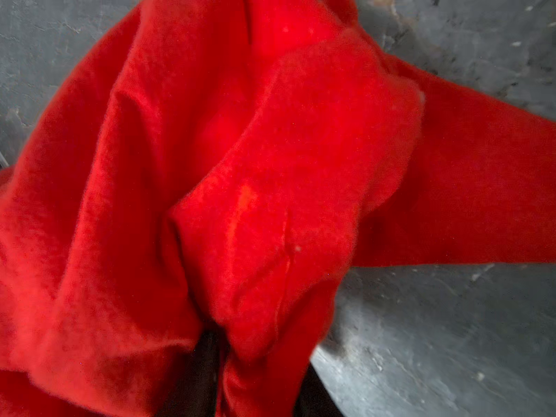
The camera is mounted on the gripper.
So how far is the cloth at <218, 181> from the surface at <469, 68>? Best guess: 5.0 in.
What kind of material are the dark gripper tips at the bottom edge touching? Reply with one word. Fabric
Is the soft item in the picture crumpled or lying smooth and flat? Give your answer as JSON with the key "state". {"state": "crumpled"}
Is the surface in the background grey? Yes, it's grey.
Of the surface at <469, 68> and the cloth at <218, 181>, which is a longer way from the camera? The surface at <469, 68> is deeper.
